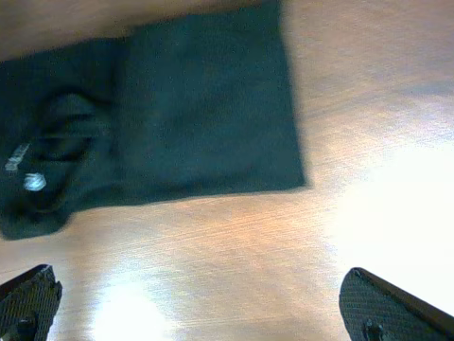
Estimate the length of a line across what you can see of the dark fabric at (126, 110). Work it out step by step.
Physical size ≈ 15.4 cm
Endpoints: (113, 39), (144, 202)
Size in the image = √((144 - 113)² + (202 - 39)²) = 166 px
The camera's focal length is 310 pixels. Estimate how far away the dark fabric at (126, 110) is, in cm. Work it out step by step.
Distance = focal length × physical size / size in the image = 310 × 15.4 / 166 = 28.8 cm
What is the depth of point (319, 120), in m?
0.270
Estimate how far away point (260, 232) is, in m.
0.302
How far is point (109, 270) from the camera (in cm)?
35.1
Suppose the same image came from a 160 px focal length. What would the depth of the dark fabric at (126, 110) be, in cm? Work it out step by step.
Distance = focal length × physical size / size in the image = 160 × 15.4 / 166 = 14.8 cm
